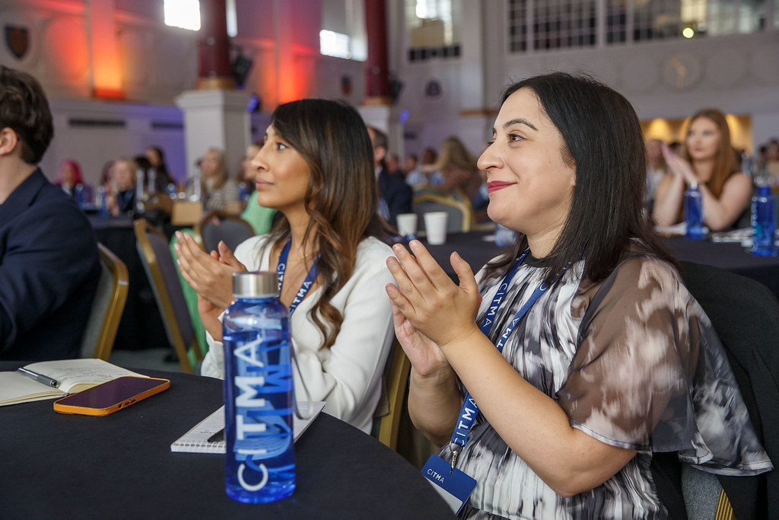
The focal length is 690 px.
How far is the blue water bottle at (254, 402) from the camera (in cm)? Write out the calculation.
Edge pixels: (257, 271), (260, 504)
Physical size across the view ≈ 23.1 cm
Apparent size = √((260 − 257)² + (504 − 271)²) = 233 px
Distance from the camera = focal length × physical size ÷ apparent size = 690 × 23.1 ÷ 233 = 68.4 cm
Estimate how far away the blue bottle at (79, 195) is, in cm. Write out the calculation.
Edge pixels: (81, 183), (80, 208)
Physical size across the view ≈ 23.0 cm
Apparent size = √((81 − 80)² + (208 − 183)²) = 25 px
Distance from the camera = focal length × physical size ÷ apparent size = 690 × 23.0 ÷ 25 = 634.8 cm
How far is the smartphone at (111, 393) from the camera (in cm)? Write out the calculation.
Edge pixels: (64, 413), (162, 379)
Physical size across the view ≈ 15.6 cm
Apparent size = √((162 − 64)² + (413 − 379)²) = 104 px
Distance from the camera = focal length × physical size ÷ apparent size = 690 × 15.6 ÷ 104 = 103.5 cm
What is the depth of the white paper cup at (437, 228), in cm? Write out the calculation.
Edge pixels: (435, 212), (435, 245)
Physical size across the view ≈ 13.8 cm
Apparent size = 245 − 212 = 33 px
Distance from the camera = focal length × physical size ÷ apparent size = 690 × 13.8 ÷ 33 = 288.5 cm
